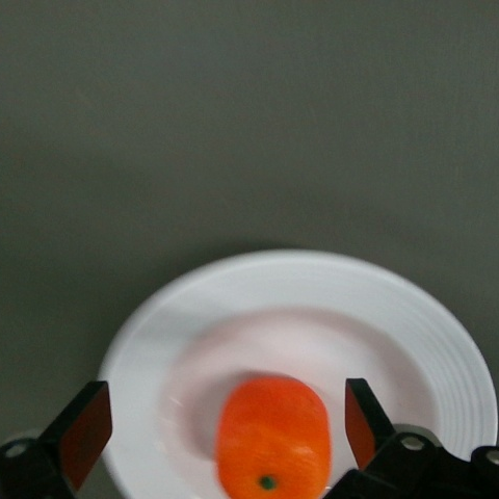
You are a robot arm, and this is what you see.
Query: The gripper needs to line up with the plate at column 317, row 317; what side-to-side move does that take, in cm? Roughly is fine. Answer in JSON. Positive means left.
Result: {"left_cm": -4}
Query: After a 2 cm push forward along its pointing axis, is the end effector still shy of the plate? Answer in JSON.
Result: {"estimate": true}
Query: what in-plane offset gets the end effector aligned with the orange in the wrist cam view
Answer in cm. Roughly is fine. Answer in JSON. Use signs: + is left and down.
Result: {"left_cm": -2, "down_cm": 2}
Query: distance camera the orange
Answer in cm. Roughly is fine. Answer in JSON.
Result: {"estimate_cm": 19}
